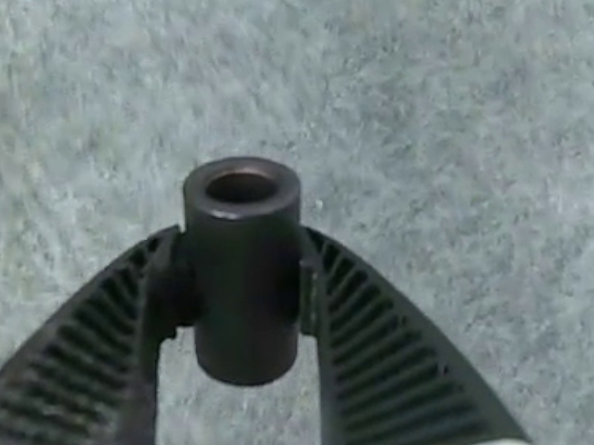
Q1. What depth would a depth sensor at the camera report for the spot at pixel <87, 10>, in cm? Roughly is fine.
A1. About 25 cm.

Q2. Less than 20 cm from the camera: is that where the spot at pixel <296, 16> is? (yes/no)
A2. no

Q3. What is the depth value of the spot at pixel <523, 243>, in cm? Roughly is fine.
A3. Roughly 28 cm from the viewpoint.

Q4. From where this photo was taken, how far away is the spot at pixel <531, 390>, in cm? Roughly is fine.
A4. Roughly 27 cm from the viewpoint.

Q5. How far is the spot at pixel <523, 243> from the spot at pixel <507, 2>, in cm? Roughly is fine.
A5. I'd say 10 cm.

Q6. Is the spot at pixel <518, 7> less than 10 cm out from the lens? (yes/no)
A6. no

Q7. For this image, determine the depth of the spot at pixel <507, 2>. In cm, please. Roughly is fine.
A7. 29 cm.

